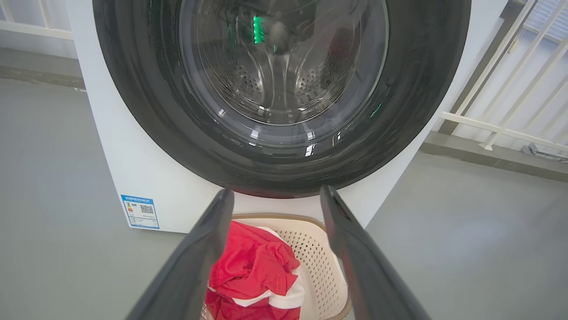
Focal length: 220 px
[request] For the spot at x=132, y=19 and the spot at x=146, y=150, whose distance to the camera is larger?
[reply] The spot at x=146, y=150.
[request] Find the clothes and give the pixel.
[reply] x=253, y=271
